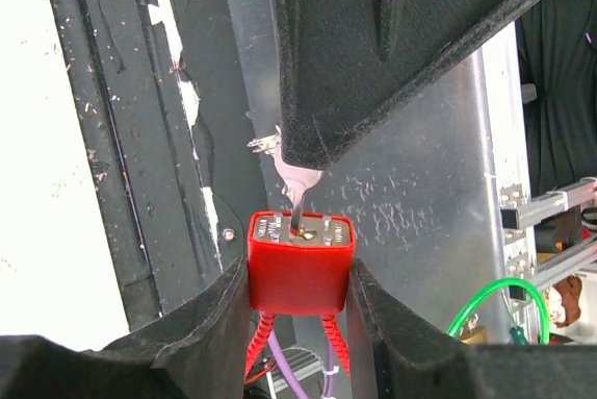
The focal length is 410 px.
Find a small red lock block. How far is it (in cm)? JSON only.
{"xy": [299, 277], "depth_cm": 12.7}
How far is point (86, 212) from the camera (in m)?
0.331
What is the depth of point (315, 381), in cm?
45.5
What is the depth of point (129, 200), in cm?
35.1
